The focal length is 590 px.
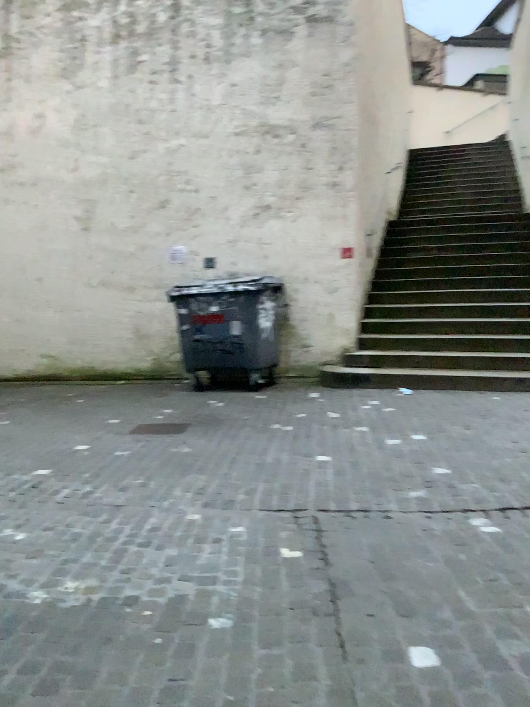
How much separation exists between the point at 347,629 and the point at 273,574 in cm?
56

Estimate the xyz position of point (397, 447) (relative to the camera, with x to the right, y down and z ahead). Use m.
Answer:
(1.04, 0.79, 4.57)

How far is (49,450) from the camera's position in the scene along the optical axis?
195 inches

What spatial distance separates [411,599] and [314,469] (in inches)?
72.1

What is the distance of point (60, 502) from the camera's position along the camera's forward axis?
149 inches

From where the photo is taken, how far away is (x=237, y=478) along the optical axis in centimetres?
414

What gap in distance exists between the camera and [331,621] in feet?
7.43

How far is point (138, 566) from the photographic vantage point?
9.30 ft

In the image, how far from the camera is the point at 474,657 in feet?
6.59

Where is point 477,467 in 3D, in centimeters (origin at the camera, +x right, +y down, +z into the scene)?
(149, 84, 411)

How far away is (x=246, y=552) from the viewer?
9.68 ft

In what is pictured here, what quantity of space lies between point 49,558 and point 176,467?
1.54 meters

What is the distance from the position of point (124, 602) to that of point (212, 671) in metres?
0.66

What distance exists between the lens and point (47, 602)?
8.22 ft

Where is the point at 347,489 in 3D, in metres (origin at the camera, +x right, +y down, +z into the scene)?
(0.55, 0.93, 3.83)

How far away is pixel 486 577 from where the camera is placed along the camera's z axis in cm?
262
